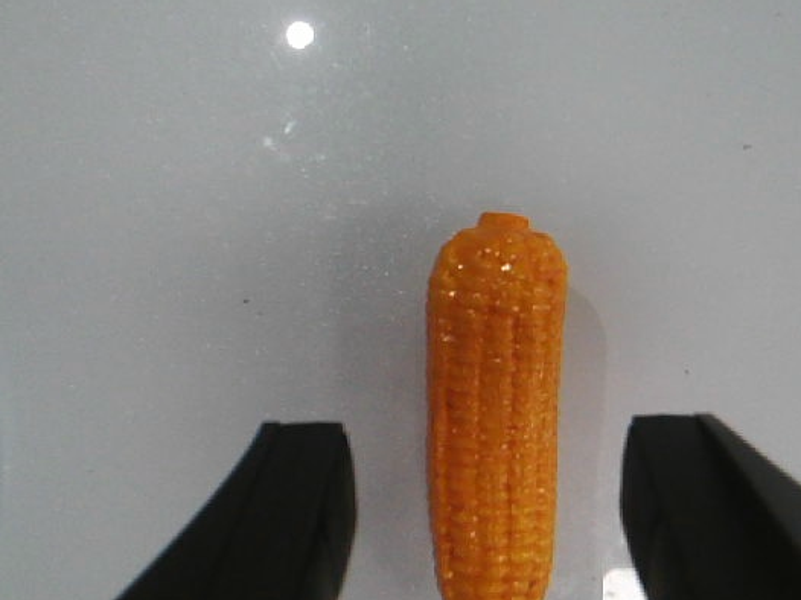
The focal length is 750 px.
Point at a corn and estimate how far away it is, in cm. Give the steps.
Position in the image: (497, 290)
Edge pixels: (430, 434), (556, 434)
Size in the image = 556 - 430 = 126 px
True size ≈ 3.9 cm
Distance from the camera = focal length × true size / size in the image = 750 × 3.9 / 126 = 23.2 cm
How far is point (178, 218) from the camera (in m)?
0.29
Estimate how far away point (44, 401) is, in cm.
28.0
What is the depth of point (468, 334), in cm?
22.9
